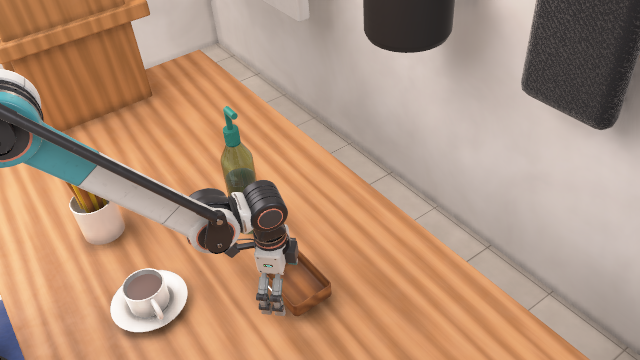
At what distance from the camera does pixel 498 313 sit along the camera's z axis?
4.004ft

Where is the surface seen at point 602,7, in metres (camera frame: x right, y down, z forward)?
(0.675, -0.412, 1.390)

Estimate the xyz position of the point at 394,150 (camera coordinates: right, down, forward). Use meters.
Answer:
(0.338, -0.134, 2.640)

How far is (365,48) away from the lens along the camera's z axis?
2481mm

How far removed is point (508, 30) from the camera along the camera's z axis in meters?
1.807

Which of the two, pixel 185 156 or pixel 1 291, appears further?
pixel 185 156

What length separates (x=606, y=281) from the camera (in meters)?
1.923

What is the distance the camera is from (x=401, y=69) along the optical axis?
92.06 inches

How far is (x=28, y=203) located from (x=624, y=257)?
69.68 inches

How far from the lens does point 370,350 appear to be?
1174mm

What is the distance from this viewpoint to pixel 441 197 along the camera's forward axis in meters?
2.495

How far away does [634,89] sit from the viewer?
154.5 cm

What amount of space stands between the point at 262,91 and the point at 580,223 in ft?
6.465

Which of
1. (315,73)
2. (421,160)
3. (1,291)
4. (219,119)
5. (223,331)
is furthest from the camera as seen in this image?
(315,73)

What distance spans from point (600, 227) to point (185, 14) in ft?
8.899

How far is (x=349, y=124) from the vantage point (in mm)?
2875

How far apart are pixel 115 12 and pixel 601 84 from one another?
1.368m

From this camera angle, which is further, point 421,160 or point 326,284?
point 421,160

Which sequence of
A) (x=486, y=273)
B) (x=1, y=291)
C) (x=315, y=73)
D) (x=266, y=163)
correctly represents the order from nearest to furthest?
(x=1, y=291) → (x=266, y=163) → (x=486, y=273) → (x=315, y=73)

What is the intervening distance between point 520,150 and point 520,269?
0.526 metres

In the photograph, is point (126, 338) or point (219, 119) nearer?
point (126, 338)

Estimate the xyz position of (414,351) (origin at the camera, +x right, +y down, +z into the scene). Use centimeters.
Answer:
(18.9, 34.4, 116.6)

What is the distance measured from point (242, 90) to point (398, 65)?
2.349ft
